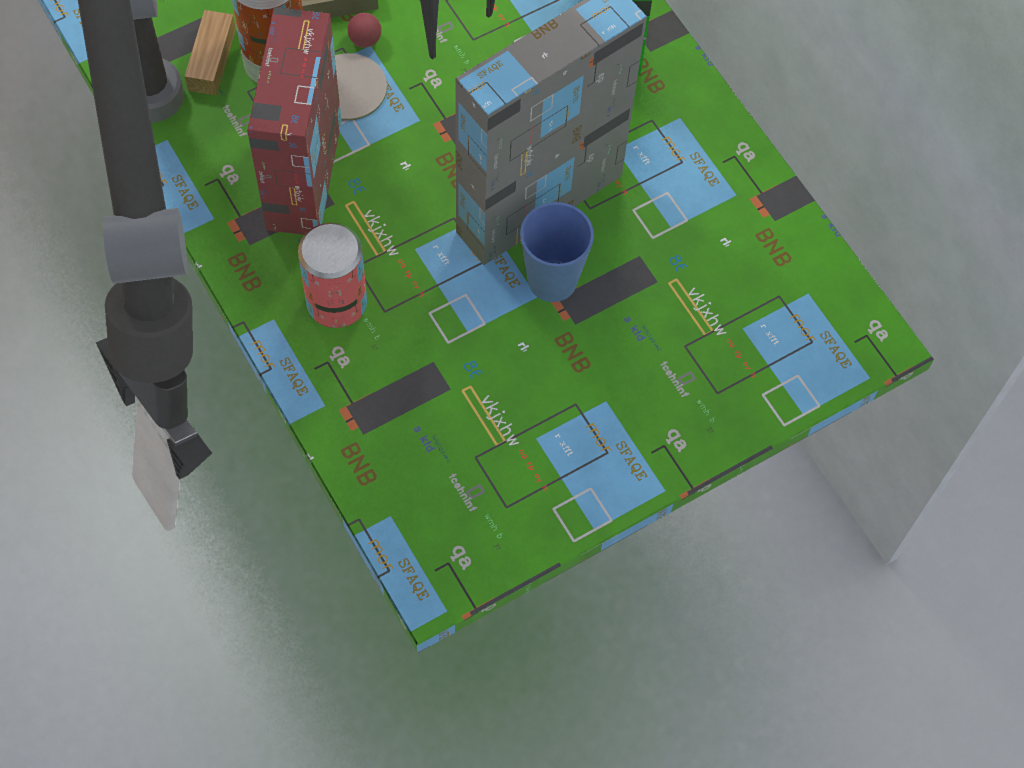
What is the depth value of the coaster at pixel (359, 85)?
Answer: 2.10 m.
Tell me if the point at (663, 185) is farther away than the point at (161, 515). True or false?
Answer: True.
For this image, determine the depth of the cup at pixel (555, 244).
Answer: 1.99 m.
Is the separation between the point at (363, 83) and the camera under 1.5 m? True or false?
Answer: False.
